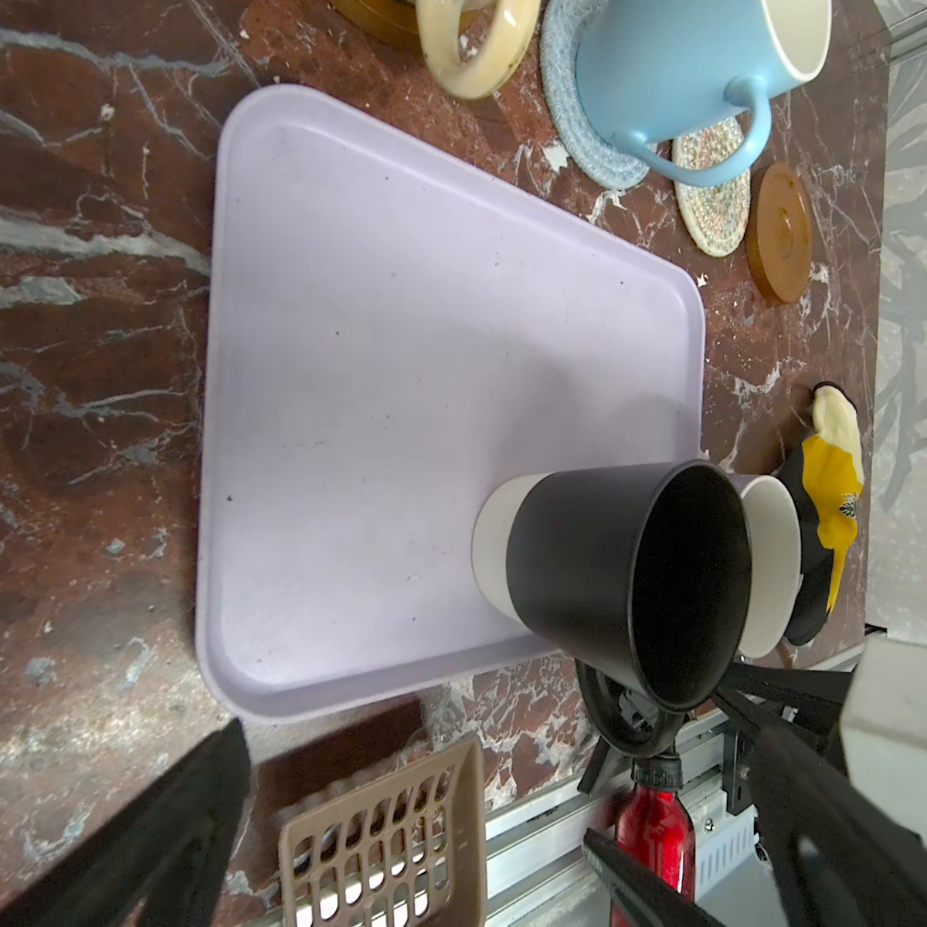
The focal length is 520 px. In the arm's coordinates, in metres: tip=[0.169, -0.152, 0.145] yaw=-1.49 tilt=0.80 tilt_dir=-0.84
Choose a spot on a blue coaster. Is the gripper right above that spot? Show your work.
Blue coaster: at (616, 171)
Spot straight below the gripper: (265, 599)
Offset right in the image ≈ 0.202 m
Offset up in the image ≈ 0.212 m
Image right, in the arm's axes = (cos(yaw), sin(yaw)) = (cos(-1.49), sin(-1.49)) = (0.081, -0.997)
Image up, in the arm's axes = (-sin(yaw), cos(yaw)) = (0.997, 0.081)
Move = offset right × image right + offset up × image up = 0.202 × (0.081, -0.997) + 0.212 × (0.997, 0.081) = (0.228, -0.184) m
Goal = tip + move = (0.169, -0.152) + (0.228, -0.184) = (0.397, -0.336) m
Distance to move = √(0.228² + (-0.184)²) = 0.293 m
Lined up (within 0.02 m)? 0.293 ≥ 0.02, so no
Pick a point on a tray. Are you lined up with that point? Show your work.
Tray: at (446, 342)
Spot straight below the gripper: (265, 599)
Offset right in the image ≈ 0.081 m
Offset up in the image ≈ 0.101 m
Image right, in the arm's axes = (cos(yaw), sin(yaw)) = (cos(-1.49), sin(-1.49)) = (0.081, -0.997)
Image up, in the arm's axes = (-sin(yaw), cos(yaw)) = (0.997, 0.081)
Move = offset right × image right + offset up × image up = 0.081 × (0.081, -0.997) + 0.101 × (0.997, 0.081) = (0.107, -0.073) m
Goal = tip + move = (0.169, -0.152) + (0.107, -0.073) = (0.276, -0.225) m
Distance to move = √(0.107² + (-0.073)²) = 0.130 m
Lined up (within 0.02 m)? 0.130 ≥ 0.02, so no
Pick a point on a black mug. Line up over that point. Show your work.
Black mug: at (611, 555)
Spot straight below the gripper: (265, 599)
Offset right in the image ≈ 0.086 m
Offset up in the image ≈ 0.019 m
Image right, in the arm's axes = (cos(yaw), sin(yaw)) = (cos(-1.49), sin(-1.49)) = (0.081, -0.997)
Image up, in the arm's axes = (-sin(yaw), cos(yaw)) = (0.997, 0.081)
Move = offset right × image right + offset up × image up = 0.086 × (0.081, -0.997) + 0.019 × (0.997, 0.081) = (0.026, -0.084) m
Goal = tip + move = (0.169, -0.152) + (0.026, -0.084) = (0.195, -0.236) m
Distance to move = √(0.026² + (-0.084)²) = 0.088 m
Lined up already (within 0.02 m)? 0.088 ≥ 0.02, so no
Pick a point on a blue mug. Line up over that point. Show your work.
Blue mug: at (678, 62)
Spot straight below the gripper: (265, 599)
Offset right in the image ≈ 0.165 m
Offset up in the image ≈ 0.223 m
Image right, in the arm's axes = (cos(yaw), sin(yaw)) = (cos(-1.49), sin(-1.49)) = (0.081, -0.997)
Image up, in the arm's axes = (-sin(yaw), cos(yaw)) = (0.997, 0.081)
Move = offset right × image right + offset up × image up = 0.165 × (0.081, -0.997) + 0.223 × (0.997, 0.081) = (0.236, -0.146) m
Goal = tip + move = (0.169, -0.152) + (0.236, -0.146) = (0.405, -0.298) m
Distance to move = √(0.236² + (-0.146)²) = 0.278 m
Lined up already (within 0.02 m)? 0.278 ≥ 0.02, so no
